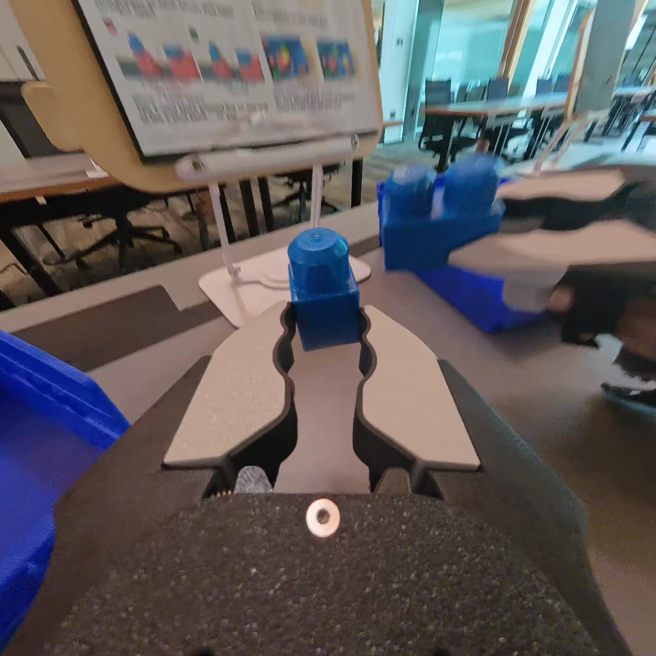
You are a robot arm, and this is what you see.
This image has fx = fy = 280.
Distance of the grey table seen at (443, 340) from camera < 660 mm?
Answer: Yes
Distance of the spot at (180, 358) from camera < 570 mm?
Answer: Yes
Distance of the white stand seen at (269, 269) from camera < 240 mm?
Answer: No
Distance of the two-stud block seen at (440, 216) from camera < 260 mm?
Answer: Yes
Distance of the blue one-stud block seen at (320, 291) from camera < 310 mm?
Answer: Yes
